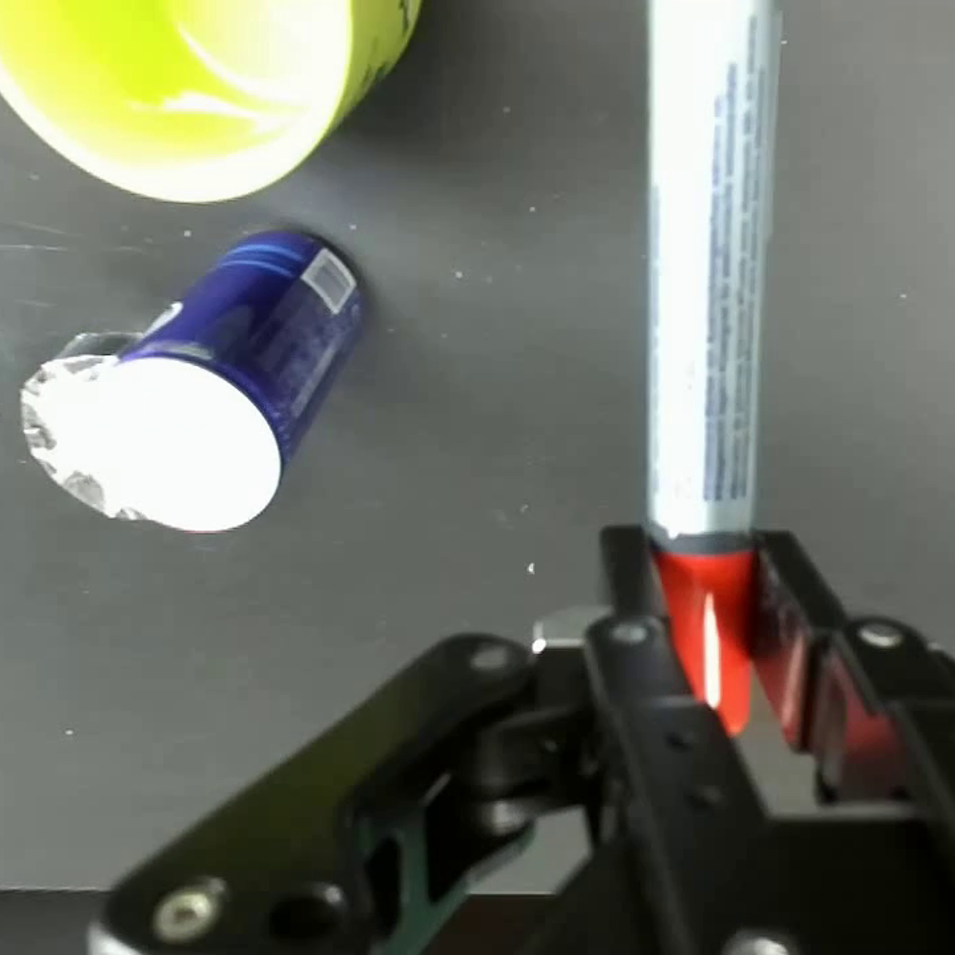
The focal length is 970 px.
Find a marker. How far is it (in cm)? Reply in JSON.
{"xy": [715, 44], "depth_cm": 13.2}
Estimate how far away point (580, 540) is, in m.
0.39
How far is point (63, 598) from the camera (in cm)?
43.4
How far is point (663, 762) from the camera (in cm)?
9.4
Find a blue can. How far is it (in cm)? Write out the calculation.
Pixel: (220, 382)
Edges: (142, 333), (309, 423)
Size in the image = √((309 − 142)² + (423 − 333)²) = 190 px
Real size ≈ 4.9 cm
Depth = focal length × real size / size in the image = 970 × 4.9 / 190 = 25.0 cm
